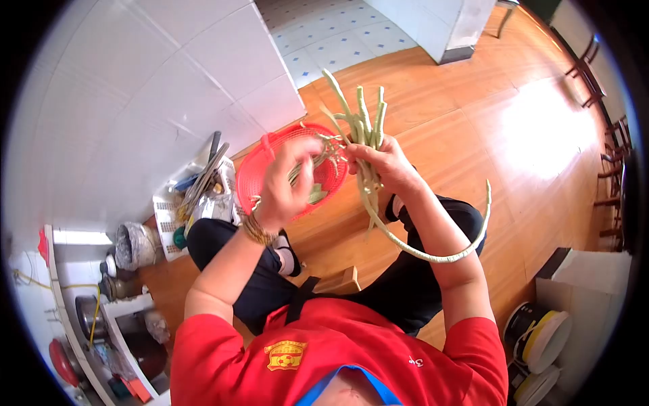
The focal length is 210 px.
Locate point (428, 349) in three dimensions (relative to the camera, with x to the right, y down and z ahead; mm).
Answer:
(141, 193, 196)

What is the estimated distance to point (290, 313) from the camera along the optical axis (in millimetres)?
376

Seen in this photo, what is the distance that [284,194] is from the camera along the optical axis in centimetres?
26.4

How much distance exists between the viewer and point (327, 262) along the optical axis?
0.795 m

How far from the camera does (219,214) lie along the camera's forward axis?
2.259 ft

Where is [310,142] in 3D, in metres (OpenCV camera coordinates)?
(-0.014, -0.080, 0.272)

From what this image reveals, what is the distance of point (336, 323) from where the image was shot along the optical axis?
28.2 centimetres

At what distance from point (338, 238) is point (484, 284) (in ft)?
1.937

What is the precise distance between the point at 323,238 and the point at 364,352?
60.8 centimetres

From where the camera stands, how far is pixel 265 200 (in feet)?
0.881

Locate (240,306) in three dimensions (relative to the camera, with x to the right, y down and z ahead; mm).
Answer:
(-191, 248, 424)

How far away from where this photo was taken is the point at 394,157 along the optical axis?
28.6 cm

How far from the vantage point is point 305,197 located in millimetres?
283

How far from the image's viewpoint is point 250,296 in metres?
0.436
